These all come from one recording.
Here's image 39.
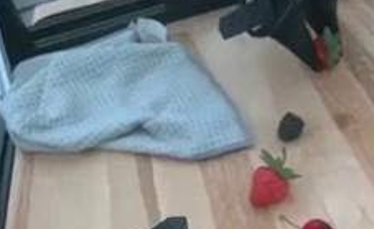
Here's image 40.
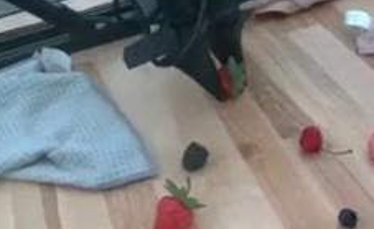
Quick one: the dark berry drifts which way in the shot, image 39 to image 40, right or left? left
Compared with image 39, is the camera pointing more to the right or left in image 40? right
